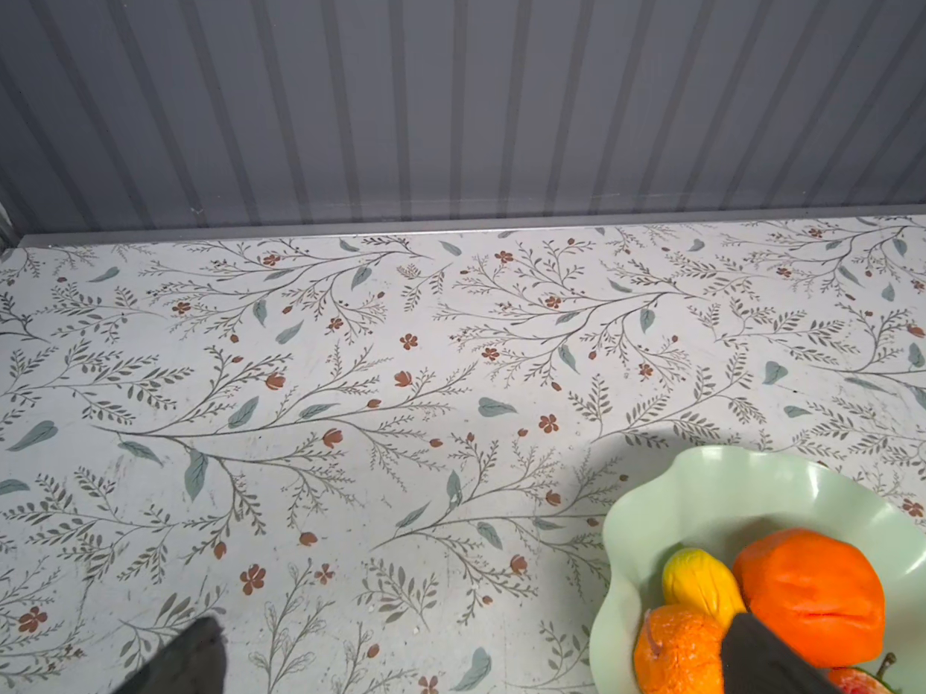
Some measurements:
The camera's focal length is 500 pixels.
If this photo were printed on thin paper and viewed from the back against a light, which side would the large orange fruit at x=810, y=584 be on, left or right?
left
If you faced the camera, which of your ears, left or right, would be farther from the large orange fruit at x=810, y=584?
right
